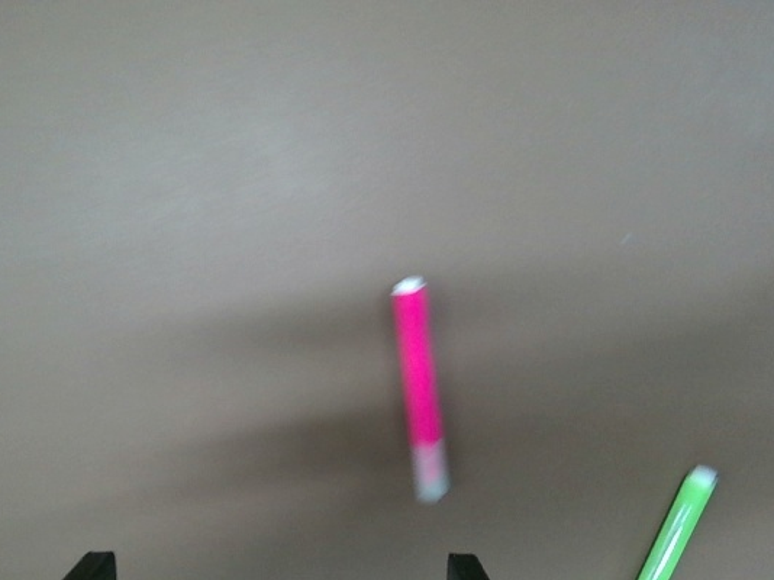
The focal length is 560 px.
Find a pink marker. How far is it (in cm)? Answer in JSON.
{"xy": [409, 296], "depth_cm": 31.3}
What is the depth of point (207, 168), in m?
0.30
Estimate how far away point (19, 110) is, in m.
0.29
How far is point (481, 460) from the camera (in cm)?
34.6
